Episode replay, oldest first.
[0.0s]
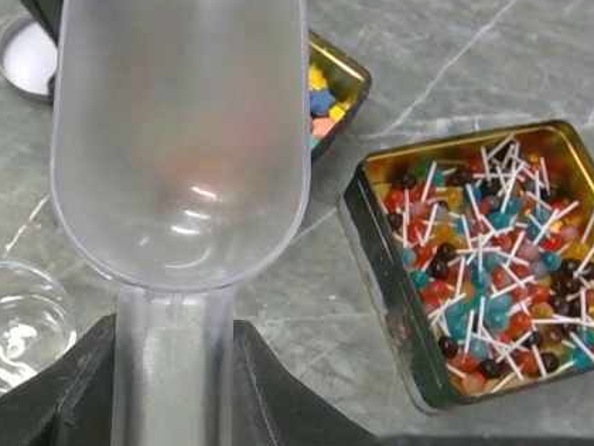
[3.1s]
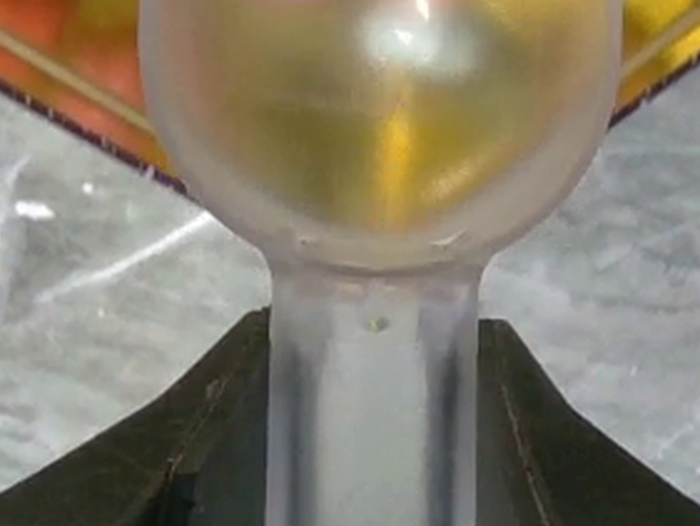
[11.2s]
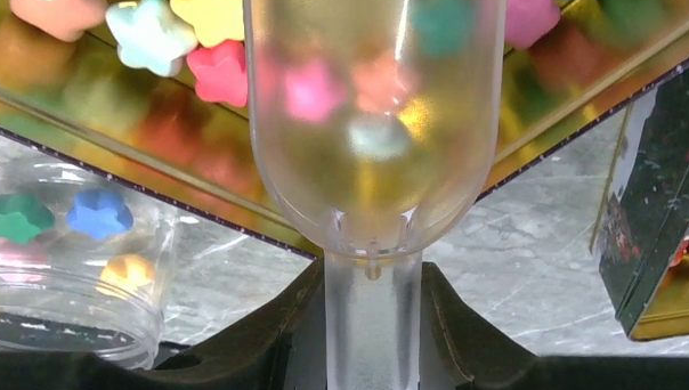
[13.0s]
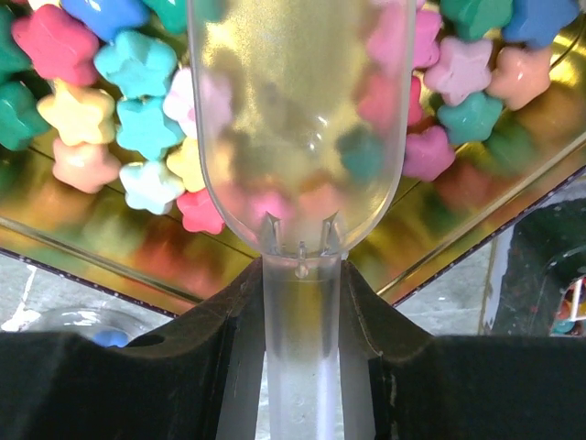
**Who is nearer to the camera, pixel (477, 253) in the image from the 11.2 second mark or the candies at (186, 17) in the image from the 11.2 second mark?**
The candies at (186, 17) in the image from the 11.2 second mark is closer.

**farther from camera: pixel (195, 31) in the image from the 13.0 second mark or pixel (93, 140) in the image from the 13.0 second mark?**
The more distant is pixel (93, 140) in the image from the 13.0 second mark.

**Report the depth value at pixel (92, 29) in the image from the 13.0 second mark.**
Pixel (92, 29) in the image from the 13.0 second mark sits about 12.2 cm away.

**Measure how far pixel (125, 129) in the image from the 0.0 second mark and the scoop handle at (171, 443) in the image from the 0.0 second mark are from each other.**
I get 7.0 cm.

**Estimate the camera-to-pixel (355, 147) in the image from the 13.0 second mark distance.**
It's 11.0 cm away.

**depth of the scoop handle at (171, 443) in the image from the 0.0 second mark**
It's 12.4 cm away.

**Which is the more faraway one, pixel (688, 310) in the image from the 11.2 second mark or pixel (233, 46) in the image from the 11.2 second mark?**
Pixel (688, 310) in the image from the 11.2 second mark is farther.

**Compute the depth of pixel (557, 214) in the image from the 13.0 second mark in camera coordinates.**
I'd estimate 17.0 cm.

